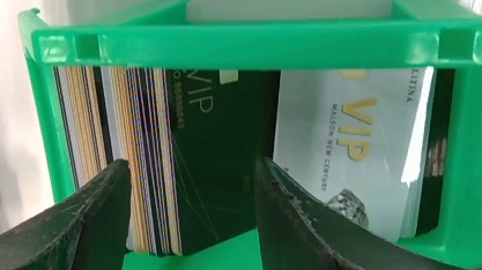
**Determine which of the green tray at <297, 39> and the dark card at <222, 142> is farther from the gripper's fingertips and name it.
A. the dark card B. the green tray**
B

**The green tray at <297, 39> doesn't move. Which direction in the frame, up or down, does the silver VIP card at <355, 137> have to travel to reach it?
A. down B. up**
B

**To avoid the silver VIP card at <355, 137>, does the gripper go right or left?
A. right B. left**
B

